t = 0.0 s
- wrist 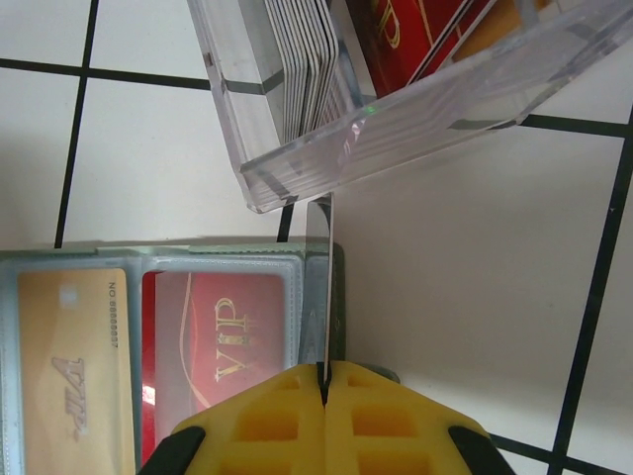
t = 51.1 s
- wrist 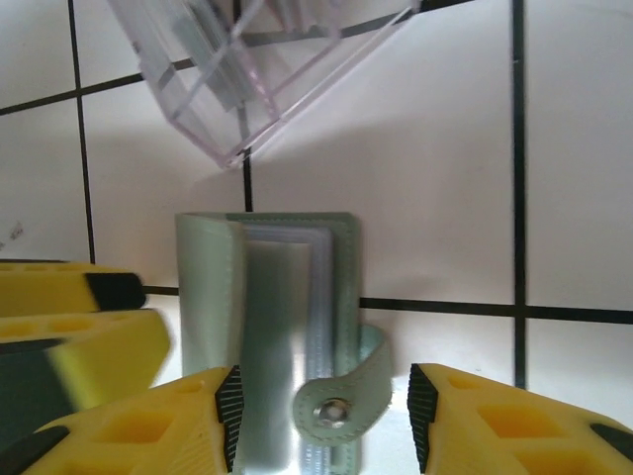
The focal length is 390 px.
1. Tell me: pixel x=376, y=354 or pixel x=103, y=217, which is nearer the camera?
Pixel x=376, y=354.
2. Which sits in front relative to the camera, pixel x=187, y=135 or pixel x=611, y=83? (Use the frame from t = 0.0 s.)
Pixel x=611, y=83.
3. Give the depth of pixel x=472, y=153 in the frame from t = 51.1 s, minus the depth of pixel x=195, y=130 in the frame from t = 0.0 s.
-2.3 centimeters.
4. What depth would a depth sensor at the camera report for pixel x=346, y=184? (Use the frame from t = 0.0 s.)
13.3 centimeters.
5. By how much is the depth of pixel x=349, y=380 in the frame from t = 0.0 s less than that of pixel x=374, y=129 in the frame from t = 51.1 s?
5.7 centimeters.
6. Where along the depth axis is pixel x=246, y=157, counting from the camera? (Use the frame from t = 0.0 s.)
14.1 centimeters.
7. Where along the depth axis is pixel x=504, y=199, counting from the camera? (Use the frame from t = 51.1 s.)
12.3 centimeters.
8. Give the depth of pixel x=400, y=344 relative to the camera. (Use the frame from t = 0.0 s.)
12.9 centimeters.
